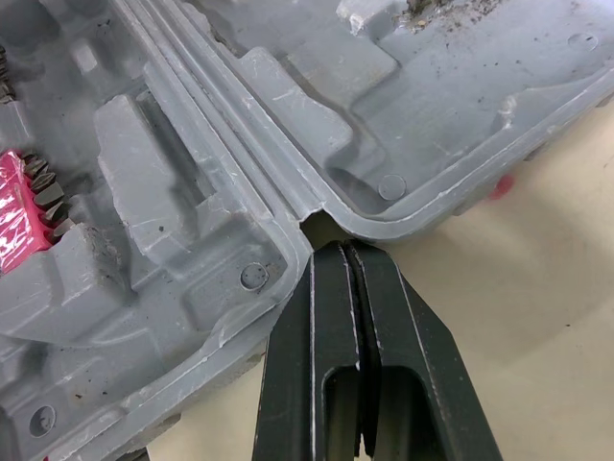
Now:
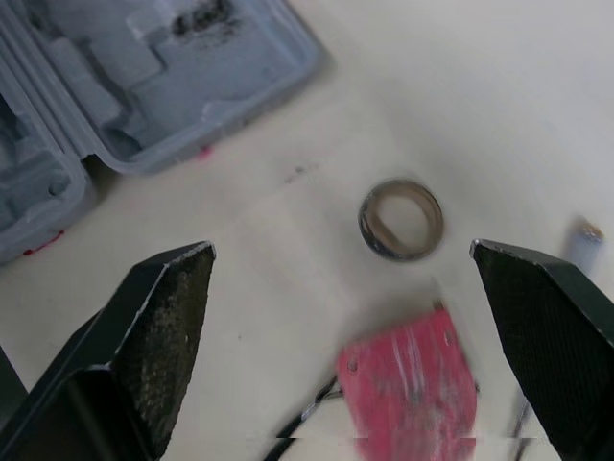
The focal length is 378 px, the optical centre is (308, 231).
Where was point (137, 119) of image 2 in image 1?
[370, 149]
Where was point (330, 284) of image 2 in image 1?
out of view
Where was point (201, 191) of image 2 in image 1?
[500, 262]
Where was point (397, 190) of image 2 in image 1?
out of view
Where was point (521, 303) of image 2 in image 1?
on the gripper
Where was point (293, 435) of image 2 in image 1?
out of view
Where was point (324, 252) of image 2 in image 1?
out of view
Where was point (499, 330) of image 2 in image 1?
on the gripper
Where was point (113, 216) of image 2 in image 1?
hidden
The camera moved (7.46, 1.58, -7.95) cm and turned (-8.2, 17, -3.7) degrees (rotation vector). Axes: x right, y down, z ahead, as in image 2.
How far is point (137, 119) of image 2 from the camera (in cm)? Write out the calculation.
Same point in image 1: (370, 149)
Lens distortion: small
With the camera's turn undone = (370, 149) rotated by (8.2, -17, 3.7) degrees = (264, 91)
Shift in x = 264 − 137 = 127 px
Pixels from centre = 264 − 308 = -44 px
Depth = (focal length × move right − pixels from centre × move ahead) / shift = (378 × 7.46 − (-44) × (-7.95)) / 127 = (2819.88 − 349.8) / 127 = 2470.08 / 127 = 19.4 cm
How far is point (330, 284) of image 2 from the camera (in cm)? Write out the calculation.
Same point in image 1: out of view, so can't triangulate
Depth by eye ≈ 19.1 cm
